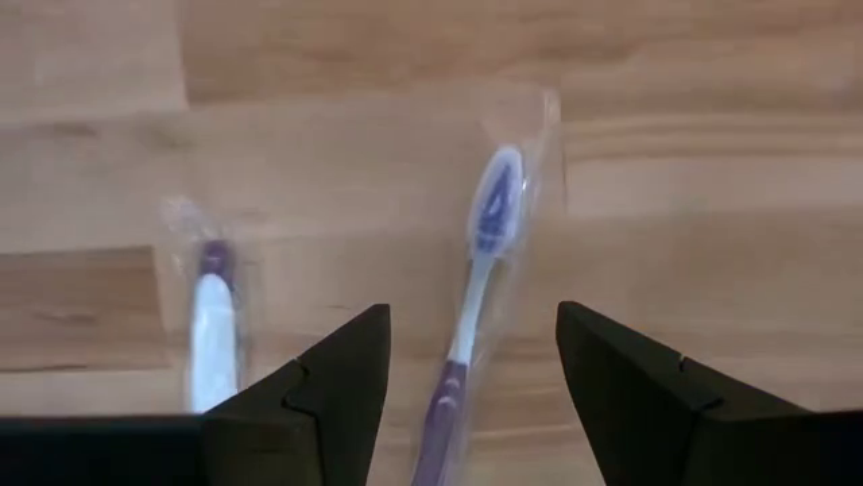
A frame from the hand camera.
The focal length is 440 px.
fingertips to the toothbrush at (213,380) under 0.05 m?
no
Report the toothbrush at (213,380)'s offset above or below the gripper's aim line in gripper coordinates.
down 0.039 m
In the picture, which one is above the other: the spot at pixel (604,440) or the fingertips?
the fingertips
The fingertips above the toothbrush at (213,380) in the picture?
yes
